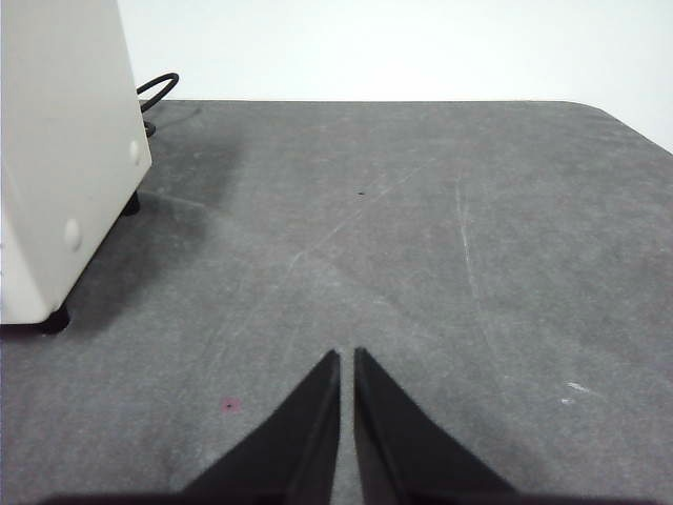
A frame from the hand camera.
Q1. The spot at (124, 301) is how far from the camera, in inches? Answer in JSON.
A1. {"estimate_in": 12.4}

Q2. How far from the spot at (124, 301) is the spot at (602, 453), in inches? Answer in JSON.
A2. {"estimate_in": 11.4}

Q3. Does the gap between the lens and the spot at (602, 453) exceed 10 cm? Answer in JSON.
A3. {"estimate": true}

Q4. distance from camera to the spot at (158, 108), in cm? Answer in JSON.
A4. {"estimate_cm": 63.9}

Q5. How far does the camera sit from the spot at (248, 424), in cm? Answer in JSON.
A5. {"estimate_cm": 24.1}

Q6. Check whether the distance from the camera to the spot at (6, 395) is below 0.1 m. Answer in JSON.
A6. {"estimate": false}

